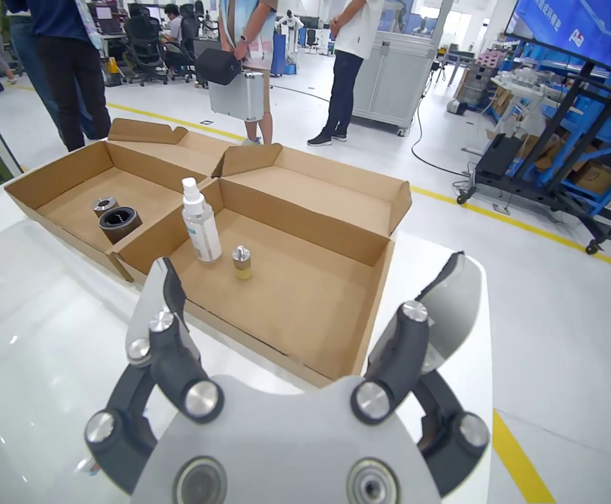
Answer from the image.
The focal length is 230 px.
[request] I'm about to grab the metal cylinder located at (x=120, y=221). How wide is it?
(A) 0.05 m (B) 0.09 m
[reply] (A)
